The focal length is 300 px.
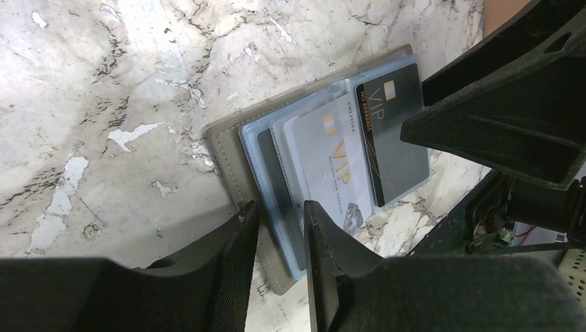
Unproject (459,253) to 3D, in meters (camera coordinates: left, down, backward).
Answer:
(-0.180, 0.092, -0.327)

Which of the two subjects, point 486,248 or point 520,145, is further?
point 486,248

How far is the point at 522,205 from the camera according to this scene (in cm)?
34.3

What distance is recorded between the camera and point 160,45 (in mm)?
119

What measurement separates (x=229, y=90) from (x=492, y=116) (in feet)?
0.423

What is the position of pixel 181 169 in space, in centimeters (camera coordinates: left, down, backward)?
(5.1, 0.0, -13.2)

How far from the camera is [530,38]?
168mm

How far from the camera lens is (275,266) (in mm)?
168

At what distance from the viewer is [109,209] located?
11.8 centimetres

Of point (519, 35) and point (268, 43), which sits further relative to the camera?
point (519, 35)

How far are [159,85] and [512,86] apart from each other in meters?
0.156

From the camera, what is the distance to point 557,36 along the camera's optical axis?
12.1 centimetres

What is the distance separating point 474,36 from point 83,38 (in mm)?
297

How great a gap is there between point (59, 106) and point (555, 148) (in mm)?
210

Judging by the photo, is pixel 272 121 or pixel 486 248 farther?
pixel 486 248

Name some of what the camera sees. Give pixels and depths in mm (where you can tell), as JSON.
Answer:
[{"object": "pale card", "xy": [332, 167], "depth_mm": 170}, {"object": "dark card", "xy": [397, 138]}]

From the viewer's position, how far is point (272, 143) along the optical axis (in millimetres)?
143

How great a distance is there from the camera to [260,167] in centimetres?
14.3
